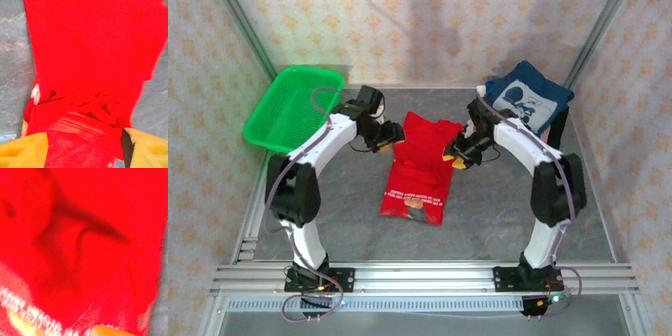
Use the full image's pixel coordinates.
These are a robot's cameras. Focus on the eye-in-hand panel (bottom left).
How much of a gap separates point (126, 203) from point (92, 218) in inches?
0.90

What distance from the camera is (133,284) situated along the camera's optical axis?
0.190 m

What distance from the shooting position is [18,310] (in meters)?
0.252

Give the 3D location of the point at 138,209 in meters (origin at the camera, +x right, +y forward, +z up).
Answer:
(0.029, 0.157, 0.024)

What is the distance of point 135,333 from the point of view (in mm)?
215

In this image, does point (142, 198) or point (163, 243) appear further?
point (163, 243)

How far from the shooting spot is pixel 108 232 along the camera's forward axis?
0.171 m

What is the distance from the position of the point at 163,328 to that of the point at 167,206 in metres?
0.106

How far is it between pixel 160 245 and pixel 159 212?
26 millimetres

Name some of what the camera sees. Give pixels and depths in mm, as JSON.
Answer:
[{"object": "red t-shirt", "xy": [48, 173], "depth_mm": 162}]

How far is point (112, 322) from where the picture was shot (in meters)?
0.208

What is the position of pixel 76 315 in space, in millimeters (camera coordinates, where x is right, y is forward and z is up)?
(-6, 208, -46)

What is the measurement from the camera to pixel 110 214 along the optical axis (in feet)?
0.536

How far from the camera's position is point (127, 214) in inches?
6.29

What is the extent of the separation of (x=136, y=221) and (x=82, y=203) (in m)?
0.033

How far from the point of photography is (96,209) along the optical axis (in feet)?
0.540
